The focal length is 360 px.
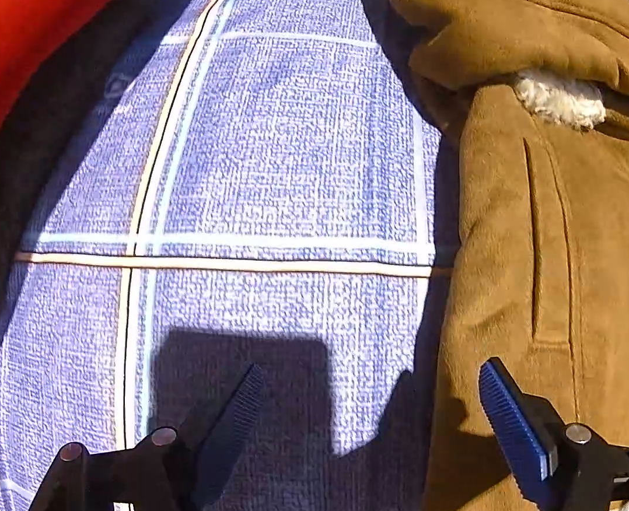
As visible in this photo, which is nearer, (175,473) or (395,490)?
(175,473)

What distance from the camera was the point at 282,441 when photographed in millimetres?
163

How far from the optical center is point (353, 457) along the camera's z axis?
0.531 ft

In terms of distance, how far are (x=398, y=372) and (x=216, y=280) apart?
106 mm

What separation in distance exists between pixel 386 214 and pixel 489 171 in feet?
0.201

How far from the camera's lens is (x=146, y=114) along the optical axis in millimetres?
207

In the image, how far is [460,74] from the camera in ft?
0.595

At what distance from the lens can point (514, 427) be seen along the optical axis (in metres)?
0.070

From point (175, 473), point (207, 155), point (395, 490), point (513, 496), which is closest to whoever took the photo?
point (175, 473)

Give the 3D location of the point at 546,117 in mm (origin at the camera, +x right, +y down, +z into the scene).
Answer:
(140, -89, 177)

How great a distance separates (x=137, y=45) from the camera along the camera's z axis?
0.709 ft

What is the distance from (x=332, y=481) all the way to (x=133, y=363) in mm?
123

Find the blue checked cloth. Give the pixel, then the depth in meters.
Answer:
[282,156], 0.203 meters

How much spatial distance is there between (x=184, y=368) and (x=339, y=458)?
92 millimetres

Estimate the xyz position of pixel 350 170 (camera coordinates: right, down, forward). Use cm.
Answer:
(2.0, -4.9, 20.1)

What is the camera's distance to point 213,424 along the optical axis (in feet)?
0.237

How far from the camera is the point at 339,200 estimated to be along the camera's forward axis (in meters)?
0.196

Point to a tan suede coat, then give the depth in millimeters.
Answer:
(597,238), 163 millimeters
